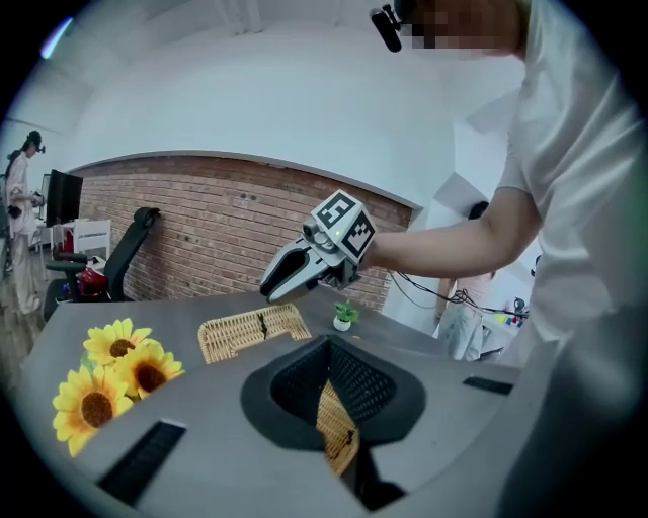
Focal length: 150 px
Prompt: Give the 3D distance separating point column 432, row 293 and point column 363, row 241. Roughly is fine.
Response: ~97 cm

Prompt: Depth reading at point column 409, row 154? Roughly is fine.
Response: Roughly 79 cm from the viewpoint.

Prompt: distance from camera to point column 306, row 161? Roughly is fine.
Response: Depth: 75 cm.

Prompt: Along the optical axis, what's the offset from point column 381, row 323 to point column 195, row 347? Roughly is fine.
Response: Just about -38 cm.

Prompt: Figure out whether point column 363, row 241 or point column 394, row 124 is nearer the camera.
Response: The closer one is point column 363, row 241.

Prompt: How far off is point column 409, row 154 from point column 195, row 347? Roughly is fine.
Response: That's roughly 133 cm.

